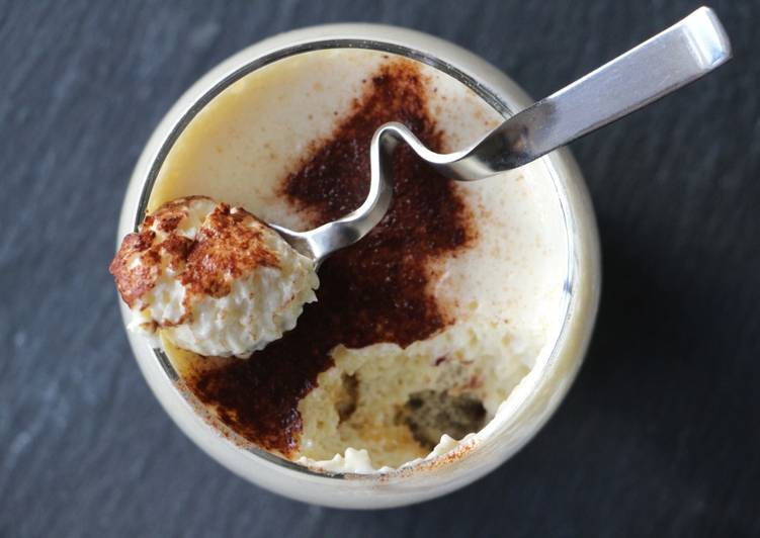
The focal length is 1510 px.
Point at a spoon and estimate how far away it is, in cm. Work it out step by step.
Location: (537, 124)
Edge pixels: (286, 238), (724, 35)
Apparent size = sqrt((724 - 286)**2 + (238 - 35)**2) = 483 px
Real size ~ 7.1 cm
Depth = focal length * real size / apparent size = 1510 * 7.1 / 483 = 22.2 cm
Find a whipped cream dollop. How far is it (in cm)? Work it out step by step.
Location: (212, 277)
Edge pixels: (114, 257), (315, 299)
Apparent size = sqrt((315 - 114)**2 + (299 - 257)**2) = 205 px
Real size ~ 3.2 cm
Depth = focal length * real size / apparent size = 1510 * 3.2 / 205 = 23.6 cm
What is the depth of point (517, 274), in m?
0.255
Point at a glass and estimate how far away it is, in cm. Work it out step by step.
Location: (536, 380)
Edge pixels: (326, 28), (427, 498)
Apparent size = sqrt((427 - 326)**2 + (498 - 28)**2) = 481 px
Real size ~ 7.9 cm
Depth = focal length * real size / apparent size = 1510 * 7.9 / 481 = 24.8 cm
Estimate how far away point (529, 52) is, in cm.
28.8
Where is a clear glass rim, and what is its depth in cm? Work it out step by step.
Location: (378, 48)
Edge pixels: (284, 48), (473, 448)
Apparent size = sqrt((473 - 284)**2 + (448 - 48)**2) = 442 px
Real size ~ 7.2 cm
Depth = focal length * real size / apparent size = 1510 * 7.2 / 442 = 24.6 cm
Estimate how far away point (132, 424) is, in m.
0.290
